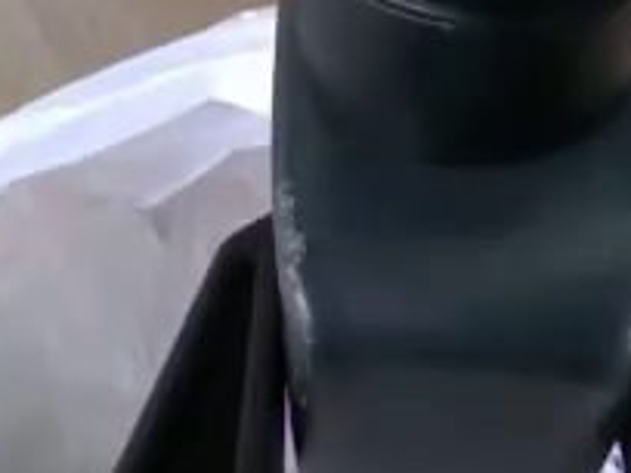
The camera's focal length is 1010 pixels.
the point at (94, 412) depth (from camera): 29.4cm
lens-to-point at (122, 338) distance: 30.3cm
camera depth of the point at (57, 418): 29.3cm
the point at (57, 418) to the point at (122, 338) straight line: 3.0cm
